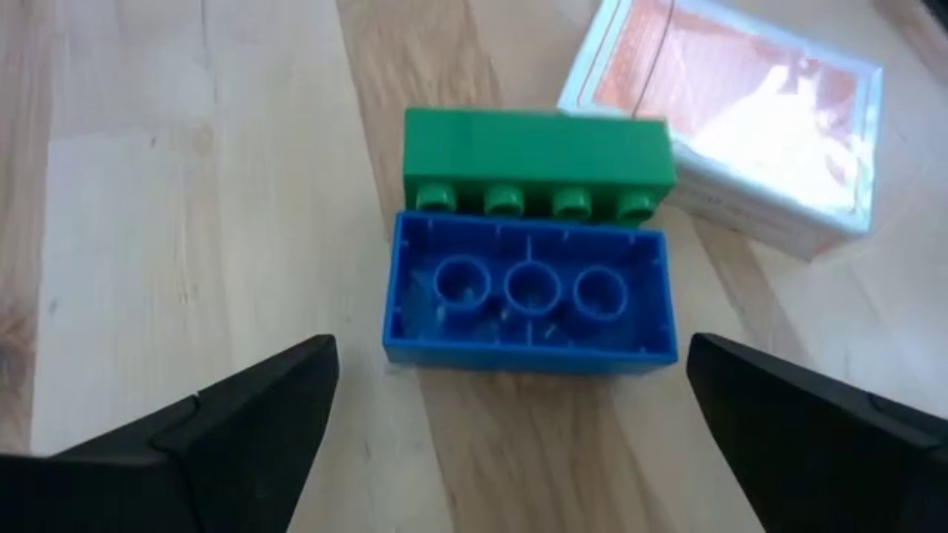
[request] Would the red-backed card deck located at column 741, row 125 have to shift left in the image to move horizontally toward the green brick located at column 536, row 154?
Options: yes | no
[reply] yes
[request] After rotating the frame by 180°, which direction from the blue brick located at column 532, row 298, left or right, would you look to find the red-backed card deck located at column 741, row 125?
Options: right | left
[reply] left
